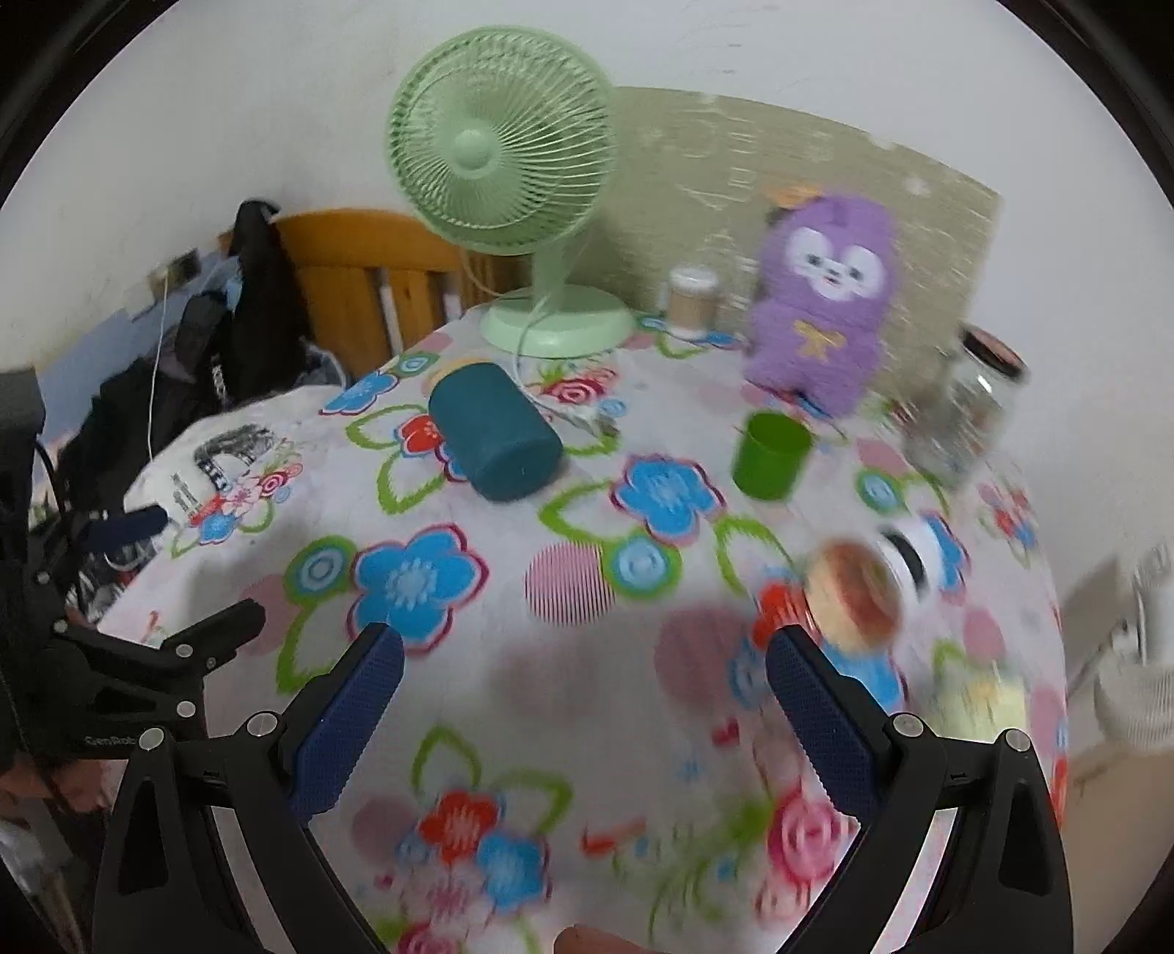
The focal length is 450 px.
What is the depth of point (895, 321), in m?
0.38
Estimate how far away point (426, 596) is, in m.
0.25
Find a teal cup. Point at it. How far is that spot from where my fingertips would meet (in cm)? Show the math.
Where the fingertips would meet: pixel (587, 625), depth ≈ 12.9 cm
Teal cup: pixel (494, 434), depth ≈ 27.5 cm
Forward = object depth − fingertip depth = 27.5 − 12.9 = 14.6 cm
Right of the fingertips ≈ -5.7 cm
Down from the fingertips ≈ -7.8 cm
Straight-line distance = √(forward² + right² + down²) = √(14.6² + (-5.7)² + (-7.8)²) = 17.5 cm
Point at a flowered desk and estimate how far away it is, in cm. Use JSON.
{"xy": [588, 661], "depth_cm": 22.5}
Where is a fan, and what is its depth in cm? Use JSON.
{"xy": [507, 191], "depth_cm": 29.4}
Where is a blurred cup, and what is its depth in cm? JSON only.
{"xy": [870, 588], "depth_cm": 21.3}
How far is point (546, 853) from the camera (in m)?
0.16
